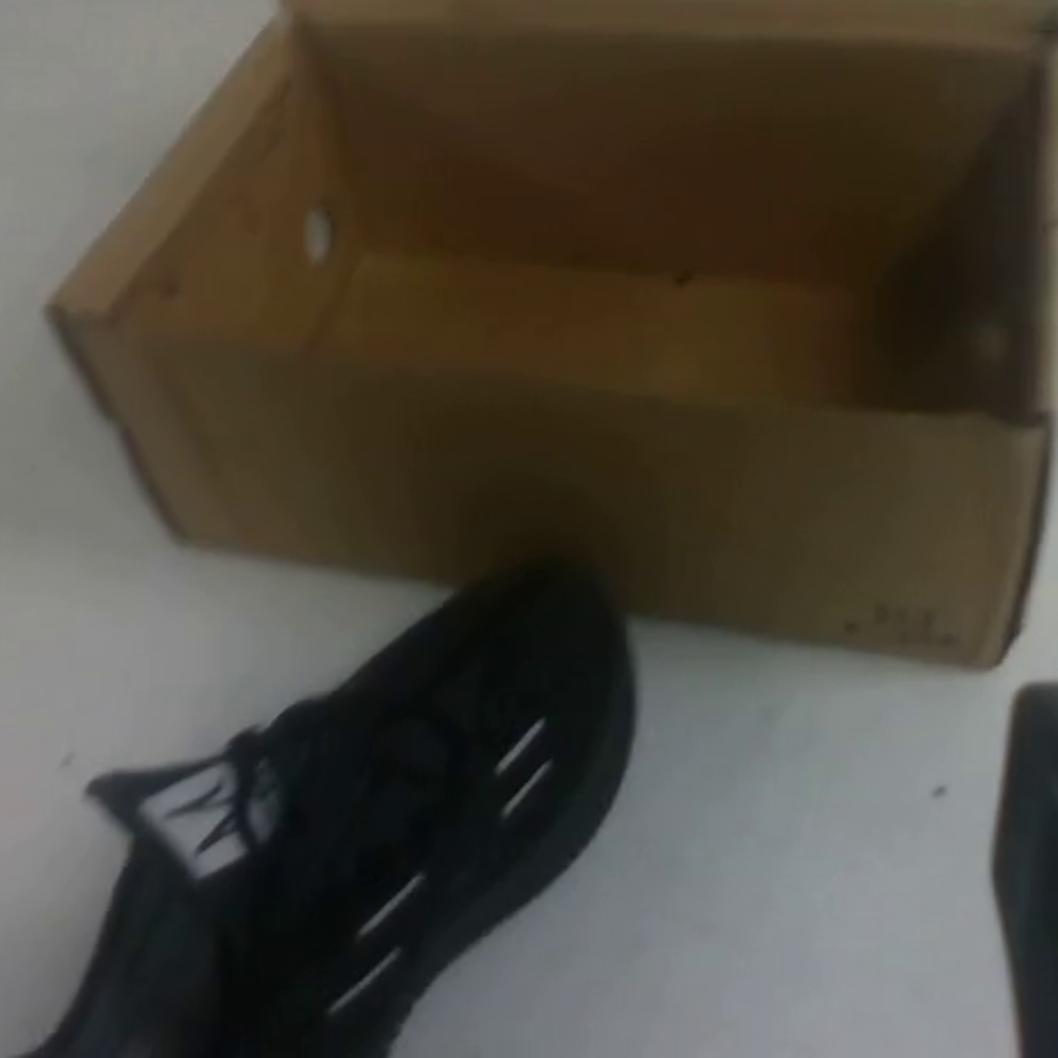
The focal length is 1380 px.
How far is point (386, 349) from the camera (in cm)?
63.4
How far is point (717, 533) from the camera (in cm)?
45.6
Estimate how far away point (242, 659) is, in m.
0.514
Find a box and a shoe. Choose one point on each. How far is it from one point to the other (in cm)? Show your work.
Box: at (590, 485), depth ≈ 45.7 cm
Shoe: at (363, 854), depth ≈ 41.8 cm
Gap in the image plane ≈ 13.2 cm
Depth gap = 45.7 - 41.8 = 3.9 cm
Straight-line distance = √(gap in the image plane² + depth gap²) = √(13.2² + 3.9²) = 13.8 cm
